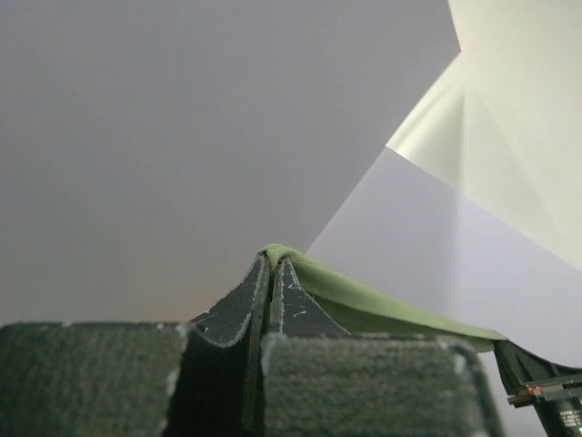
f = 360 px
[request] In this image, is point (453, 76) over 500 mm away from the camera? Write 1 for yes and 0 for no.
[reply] 1
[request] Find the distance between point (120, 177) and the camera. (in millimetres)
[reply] I'd estimate 601 mm.
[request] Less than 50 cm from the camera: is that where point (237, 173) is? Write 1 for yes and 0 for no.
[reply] 0
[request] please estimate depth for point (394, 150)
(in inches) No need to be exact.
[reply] It's 41 in away.
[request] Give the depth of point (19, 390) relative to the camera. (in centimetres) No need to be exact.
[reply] Depth: 3 cm.
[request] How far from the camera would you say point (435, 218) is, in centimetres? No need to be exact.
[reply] Close to 93 cm.
